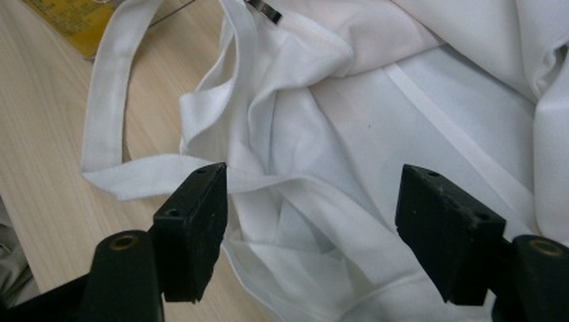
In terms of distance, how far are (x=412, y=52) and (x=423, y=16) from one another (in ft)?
0.080

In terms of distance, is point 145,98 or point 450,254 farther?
point 145,98

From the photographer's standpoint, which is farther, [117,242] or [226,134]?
[226,134]

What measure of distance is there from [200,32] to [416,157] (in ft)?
0.630

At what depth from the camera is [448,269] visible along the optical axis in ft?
0.236

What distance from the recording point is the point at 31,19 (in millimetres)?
254

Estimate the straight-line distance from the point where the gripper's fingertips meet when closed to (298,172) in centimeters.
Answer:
6.1

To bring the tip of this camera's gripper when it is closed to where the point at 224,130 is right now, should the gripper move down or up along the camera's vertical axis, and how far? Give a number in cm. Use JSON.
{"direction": "up", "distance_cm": 2.3}

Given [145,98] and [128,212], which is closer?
[128,212]

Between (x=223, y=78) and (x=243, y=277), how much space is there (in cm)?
11.2

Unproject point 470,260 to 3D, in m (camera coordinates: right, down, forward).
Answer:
(0.043, 0.023, 0.067)

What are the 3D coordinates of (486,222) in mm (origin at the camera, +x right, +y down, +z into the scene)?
(44, 13, 64)

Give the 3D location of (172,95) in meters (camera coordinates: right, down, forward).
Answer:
(-0.084, -0.049, 0.220)

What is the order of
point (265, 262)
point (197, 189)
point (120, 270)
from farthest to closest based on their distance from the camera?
1. point (265, 262)
2. point (197, 189)
3. point (120, 270)

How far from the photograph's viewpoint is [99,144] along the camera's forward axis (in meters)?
0.198

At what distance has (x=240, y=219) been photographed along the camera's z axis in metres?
0.165

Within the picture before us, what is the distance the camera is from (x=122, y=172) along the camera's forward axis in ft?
0.523

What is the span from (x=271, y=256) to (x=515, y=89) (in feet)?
0.657

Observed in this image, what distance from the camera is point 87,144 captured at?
195 mm

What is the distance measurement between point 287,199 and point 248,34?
0.314 feet

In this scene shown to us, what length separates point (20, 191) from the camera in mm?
203

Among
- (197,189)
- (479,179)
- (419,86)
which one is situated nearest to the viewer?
(197,189)

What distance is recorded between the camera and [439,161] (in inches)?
7.53

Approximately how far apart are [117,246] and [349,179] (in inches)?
5.13

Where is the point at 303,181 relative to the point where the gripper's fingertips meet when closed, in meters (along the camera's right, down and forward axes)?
(0.002, 0.005, 0.043)

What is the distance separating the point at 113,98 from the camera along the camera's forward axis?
0.705ft

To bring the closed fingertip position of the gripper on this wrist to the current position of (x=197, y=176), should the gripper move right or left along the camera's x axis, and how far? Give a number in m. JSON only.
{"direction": "left", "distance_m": 0.035}
